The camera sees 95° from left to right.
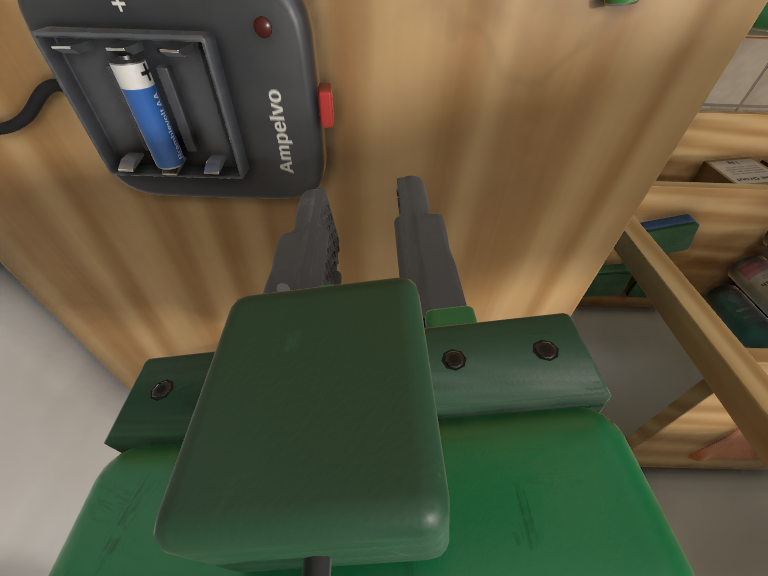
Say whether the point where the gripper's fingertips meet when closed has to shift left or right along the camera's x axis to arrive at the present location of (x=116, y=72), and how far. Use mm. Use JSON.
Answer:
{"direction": "left", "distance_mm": 109}

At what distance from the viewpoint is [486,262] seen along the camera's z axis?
0.926 ft

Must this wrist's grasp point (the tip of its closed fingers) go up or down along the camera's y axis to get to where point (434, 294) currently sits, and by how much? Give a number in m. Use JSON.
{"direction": "down", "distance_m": 0.036}

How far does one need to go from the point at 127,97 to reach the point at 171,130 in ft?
0.07

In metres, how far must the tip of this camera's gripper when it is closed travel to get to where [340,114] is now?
0.09

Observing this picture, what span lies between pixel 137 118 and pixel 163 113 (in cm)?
1.2

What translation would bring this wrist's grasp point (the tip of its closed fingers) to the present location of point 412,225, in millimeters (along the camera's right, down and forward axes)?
(18, 13, -35)

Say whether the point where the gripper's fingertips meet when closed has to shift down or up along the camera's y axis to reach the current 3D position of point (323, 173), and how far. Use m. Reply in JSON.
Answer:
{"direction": "up", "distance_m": 0.036}

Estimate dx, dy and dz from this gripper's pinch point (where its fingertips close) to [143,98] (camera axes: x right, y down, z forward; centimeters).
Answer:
(-10.3, -5.3, 0.8)

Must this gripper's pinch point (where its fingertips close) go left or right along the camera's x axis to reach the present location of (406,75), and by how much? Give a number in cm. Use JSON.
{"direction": "right", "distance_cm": 2.0}

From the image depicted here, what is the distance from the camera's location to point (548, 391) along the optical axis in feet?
0.20

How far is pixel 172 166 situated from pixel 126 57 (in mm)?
49

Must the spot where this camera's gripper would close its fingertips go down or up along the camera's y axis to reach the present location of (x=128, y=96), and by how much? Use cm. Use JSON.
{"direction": "up", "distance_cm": 5.4}

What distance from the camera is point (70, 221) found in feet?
0.86

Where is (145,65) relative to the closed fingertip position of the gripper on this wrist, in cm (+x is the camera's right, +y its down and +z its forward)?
(-9.9, -6.6, 0.4)

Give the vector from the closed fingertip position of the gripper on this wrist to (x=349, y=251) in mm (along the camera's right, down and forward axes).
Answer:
(-19, 5, 122)

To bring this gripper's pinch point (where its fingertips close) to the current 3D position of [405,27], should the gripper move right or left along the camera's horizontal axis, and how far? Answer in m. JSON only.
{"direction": "right", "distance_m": 0.019}

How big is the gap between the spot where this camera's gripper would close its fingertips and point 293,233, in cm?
4.2

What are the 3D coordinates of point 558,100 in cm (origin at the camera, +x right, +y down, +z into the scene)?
(9.7, -10.5, 19.6)

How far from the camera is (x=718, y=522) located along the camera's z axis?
53.5cm
